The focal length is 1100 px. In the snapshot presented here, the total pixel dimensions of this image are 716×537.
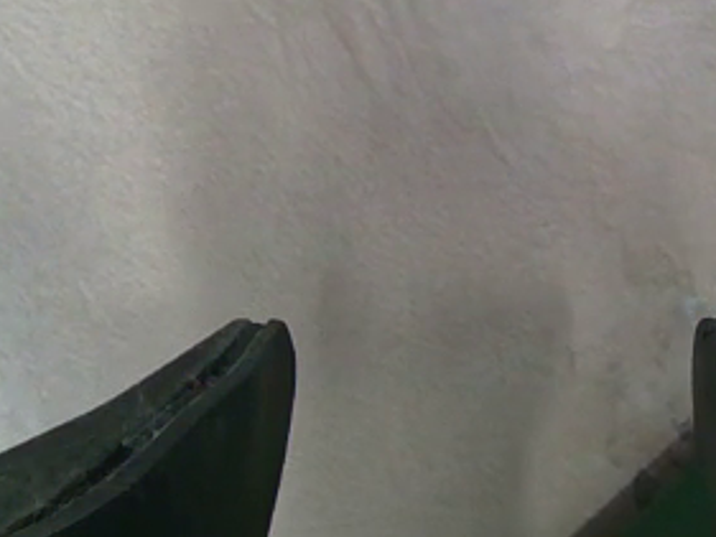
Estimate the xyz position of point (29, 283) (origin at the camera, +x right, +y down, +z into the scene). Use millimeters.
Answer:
(-48, 2, 176)

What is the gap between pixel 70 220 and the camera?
174 millimetres

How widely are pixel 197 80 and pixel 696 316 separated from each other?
3.67 inches

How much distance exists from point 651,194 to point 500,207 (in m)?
0.03

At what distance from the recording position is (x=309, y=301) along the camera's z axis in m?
0.18

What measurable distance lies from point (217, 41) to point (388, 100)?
27mm

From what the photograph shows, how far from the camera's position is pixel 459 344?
186 millimetres

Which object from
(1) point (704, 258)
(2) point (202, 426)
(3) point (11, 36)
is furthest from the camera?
(1) point (704, 258)

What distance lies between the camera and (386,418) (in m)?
0.19

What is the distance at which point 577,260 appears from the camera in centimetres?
18.3

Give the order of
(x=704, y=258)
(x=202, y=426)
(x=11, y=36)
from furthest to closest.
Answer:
(x=704, y=258), (x=11, y=36), (x=202, y=426)

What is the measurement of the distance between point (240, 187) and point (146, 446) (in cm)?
7.8

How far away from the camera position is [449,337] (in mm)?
185

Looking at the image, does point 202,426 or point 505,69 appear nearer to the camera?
point 202,426

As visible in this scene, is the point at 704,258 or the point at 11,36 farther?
the point at 704,258

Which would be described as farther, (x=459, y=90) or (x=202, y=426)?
(x=459, y=90)

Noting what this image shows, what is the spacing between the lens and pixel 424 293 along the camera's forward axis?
0.18 metres

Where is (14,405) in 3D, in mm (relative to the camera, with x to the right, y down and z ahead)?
(-51, 20, 182)

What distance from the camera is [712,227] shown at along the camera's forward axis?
7.23 inches

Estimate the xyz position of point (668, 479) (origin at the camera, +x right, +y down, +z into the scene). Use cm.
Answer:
(5.7, 3.9, 19.8)

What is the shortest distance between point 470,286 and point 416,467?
3.3 cm

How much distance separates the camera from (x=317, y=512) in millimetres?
193

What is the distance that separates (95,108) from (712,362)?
9.6 cm
